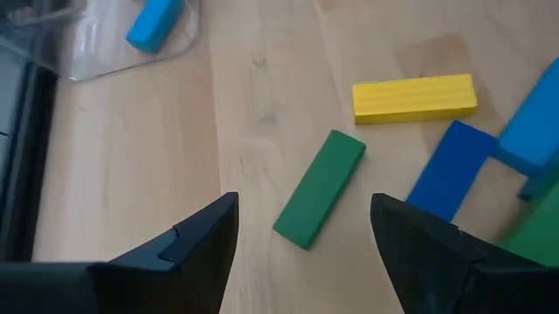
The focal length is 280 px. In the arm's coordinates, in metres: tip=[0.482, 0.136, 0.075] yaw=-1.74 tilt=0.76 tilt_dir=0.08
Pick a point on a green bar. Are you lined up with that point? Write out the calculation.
Green bar: pixel (319, 188)
Spot straight below the gripper: (324, 231)
Offset right in the image ≈ 0.000 m
Offset up in the image ≈ 0.024 m
Image right, in the arm's axes = (cos(yaw), sin(yaw)) = (cos(-1.74), sin(-1.74)) = (-0.168, -0.986)
Image up, in the arm's axes = (-sin(yaw), cos(yaw)) = (0.986, -0.168)
Move = offset right × image right + offset up × image up = 0.000 × (-0.168, -0.986) + 0.024 × (0.986, -0.168) = (0.024, -0.004) m
New position = tip + move = (0.482, 0.136) + (0.024, -0.004) = (0.506, 0.132) m
Length of the move = √(0.024² + (-0.004)²) = 0.024 m
Lined up (within 0.02 m)? 0.024 ≥ 0.02, so no
